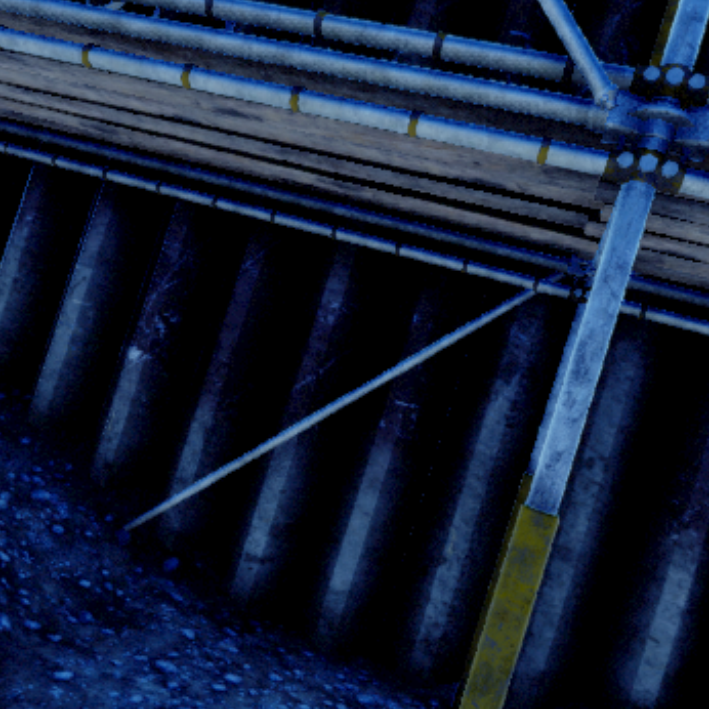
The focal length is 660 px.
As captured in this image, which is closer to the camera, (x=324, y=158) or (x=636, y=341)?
(x=324, y=158)

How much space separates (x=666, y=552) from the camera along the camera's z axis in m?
2.94

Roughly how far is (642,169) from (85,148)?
10.7ft

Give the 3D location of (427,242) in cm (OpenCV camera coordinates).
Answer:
(39, -58, 345)

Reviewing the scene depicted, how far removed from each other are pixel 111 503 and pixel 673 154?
320cm

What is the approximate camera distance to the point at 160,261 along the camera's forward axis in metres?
3.78

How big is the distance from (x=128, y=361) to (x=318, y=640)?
1.84 metres

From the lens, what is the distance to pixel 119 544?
345cm

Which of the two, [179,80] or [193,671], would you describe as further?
[193,671]

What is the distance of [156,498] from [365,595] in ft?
4.31

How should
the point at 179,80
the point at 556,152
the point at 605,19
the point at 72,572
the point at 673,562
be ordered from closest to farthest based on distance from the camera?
the point at 556,152 → the point at 179,80 → the point at 673,562 → the point at 72,572 → the point at 605,19

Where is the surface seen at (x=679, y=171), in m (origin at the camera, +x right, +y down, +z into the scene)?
(0.78, -0.44, 1.56)

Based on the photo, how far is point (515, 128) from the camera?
1913 millimetres

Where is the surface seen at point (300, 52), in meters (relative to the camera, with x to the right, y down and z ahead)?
(-0.15, -0.84, 1.87)

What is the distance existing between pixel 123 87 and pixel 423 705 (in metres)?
2.99

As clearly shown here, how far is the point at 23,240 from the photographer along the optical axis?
4.04 metres

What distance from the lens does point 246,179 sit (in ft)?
12.7

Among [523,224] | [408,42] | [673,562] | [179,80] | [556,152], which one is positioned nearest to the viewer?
[556,152]

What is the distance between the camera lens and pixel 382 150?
2.54 meters

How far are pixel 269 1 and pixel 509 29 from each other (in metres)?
1.39

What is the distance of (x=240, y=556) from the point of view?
11.3 feet

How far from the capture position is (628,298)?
313 cm
